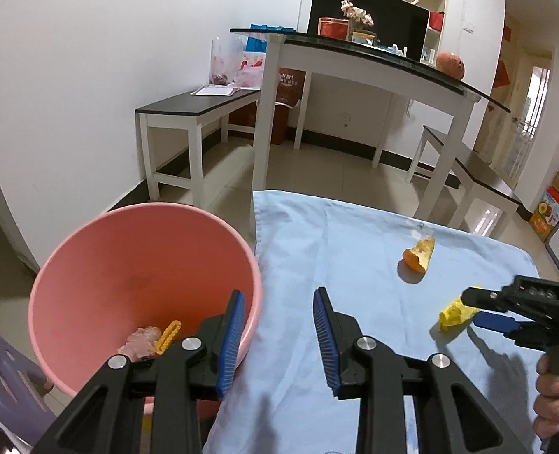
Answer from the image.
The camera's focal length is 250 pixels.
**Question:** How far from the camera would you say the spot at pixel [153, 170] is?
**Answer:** 104.0 centimeters

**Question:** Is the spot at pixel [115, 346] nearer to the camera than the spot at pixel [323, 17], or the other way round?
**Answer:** the spot at pixel [115, 346]

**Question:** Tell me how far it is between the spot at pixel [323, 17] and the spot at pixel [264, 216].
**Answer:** 150.8 centimeters

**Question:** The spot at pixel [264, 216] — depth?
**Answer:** 32.2 centimeters

